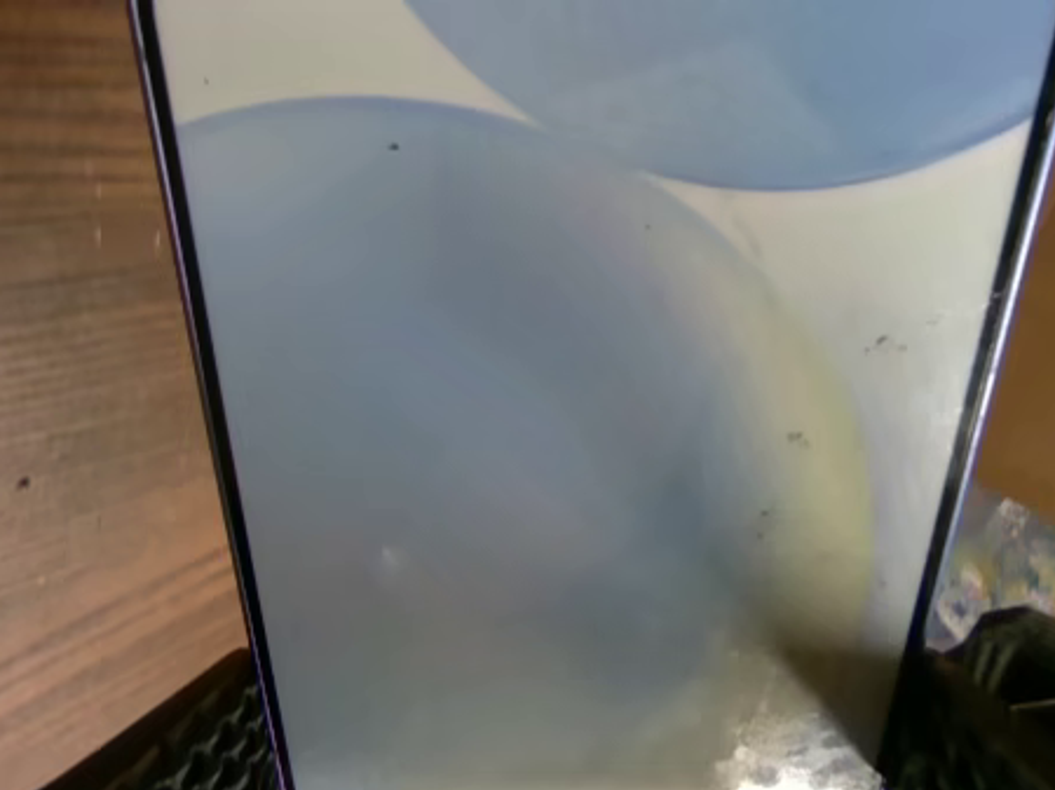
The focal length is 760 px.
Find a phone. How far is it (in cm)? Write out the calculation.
Pixel: (601, 242)
Opposite edges: (209, 421), (981, 421)
Size in pixels = 981 − 209 = 772 px
Real size ≈ 7.4 cm
Depth = focal length × real size ÷ size in pixels = 760 × 7.4 ÷ 772 = 7.3 cm
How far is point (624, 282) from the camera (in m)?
0.068
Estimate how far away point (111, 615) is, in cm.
23.1
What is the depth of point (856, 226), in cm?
6.6
